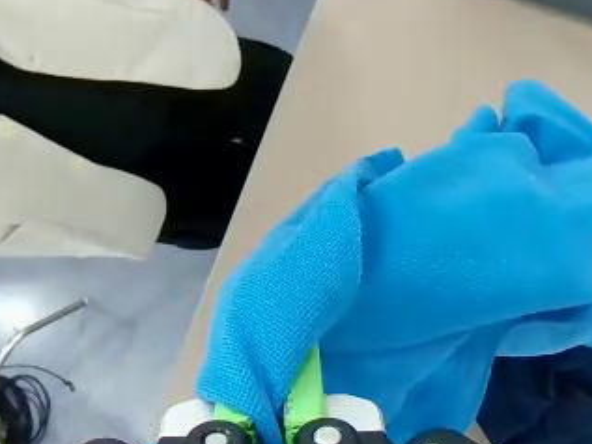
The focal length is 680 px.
Prompt: Depth comparison between point (10, 187) and point (111, 163): which is farther?
Options: point (10, 187) | point (111, 163)
Response: point (111, 163)

Prompt: Say the depth of point (43, 368).
Options: 144.9 cm | 103.2 cm | 203.4 cm
Response: 203.4 cm

Prompt: Is point (508, 30) or point (55, 353) the nearer one?
Options: point (55, 353) | point (508, 30)
Response: point (508, 30)

Prompt: Range to point (90, 340)?
Options: 196.0 cm | 95.2 cm
Response: 196.0 cm

Prompt: Tell me the distance from the camera to point (350, 19).
Options: 164.0 cm | 342.7 cm | 37.6 cm | 78.5 cm
Response: 78.5 cm

Prompt: how far point (508, 30) from point (43, 368)
Options: 181.4 cm | 100.2 cm | 30.6 cm | 55.3 cm
Response: 181.4 cm

